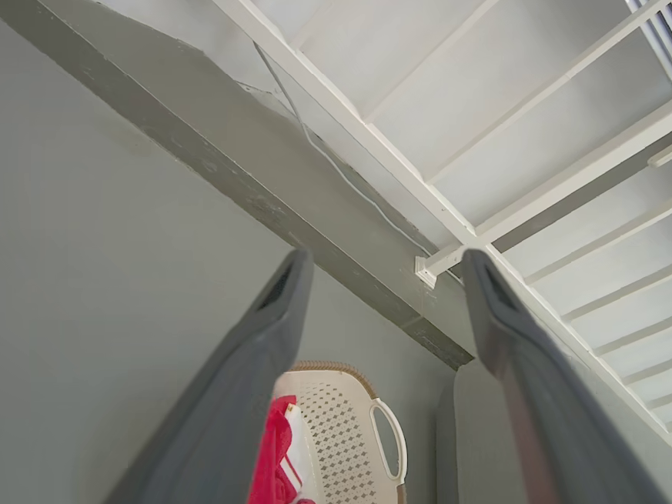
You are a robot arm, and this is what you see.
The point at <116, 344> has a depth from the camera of 50.0 cm.
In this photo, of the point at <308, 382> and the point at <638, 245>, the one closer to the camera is the point at <308, 382>.
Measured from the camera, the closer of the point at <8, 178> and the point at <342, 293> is the point at <8, 178>.
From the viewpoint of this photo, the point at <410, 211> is 111.4 cm away.
